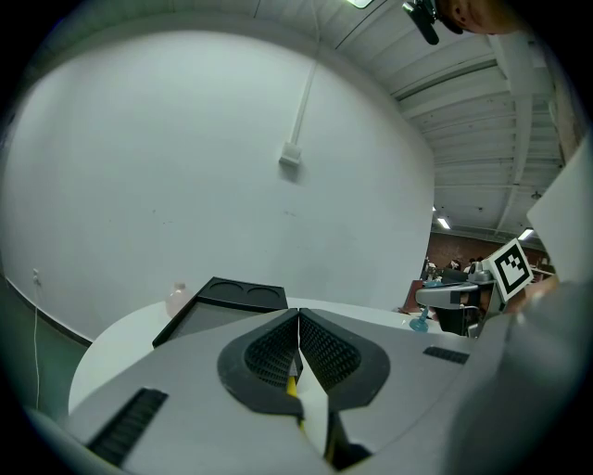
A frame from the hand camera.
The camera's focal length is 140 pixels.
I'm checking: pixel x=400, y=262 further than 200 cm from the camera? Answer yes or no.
No.
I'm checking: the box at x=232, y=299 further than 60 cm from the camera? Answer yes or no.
No.
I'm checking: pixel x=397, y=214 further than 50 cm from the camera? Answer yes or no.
Yes.
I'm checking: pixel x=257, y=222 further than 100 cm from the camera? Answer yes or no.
No.
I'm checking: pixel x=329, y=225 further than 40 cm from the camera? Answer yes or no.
Yes.
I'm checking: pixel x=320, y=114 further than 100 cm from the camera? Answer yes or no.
No.
